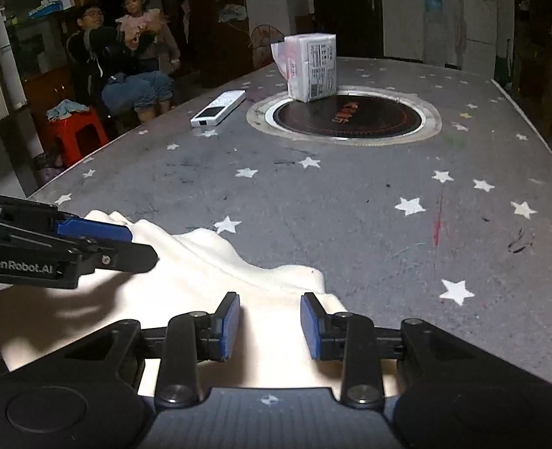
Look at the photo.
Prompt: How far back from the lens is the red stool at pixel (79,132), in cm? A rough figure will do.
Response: 163 cm from the camera.

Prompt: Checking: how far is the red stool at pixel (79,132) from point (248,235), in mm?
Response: Just about 1908 mm.

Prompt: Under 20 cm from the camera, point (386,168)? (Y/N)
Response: N.

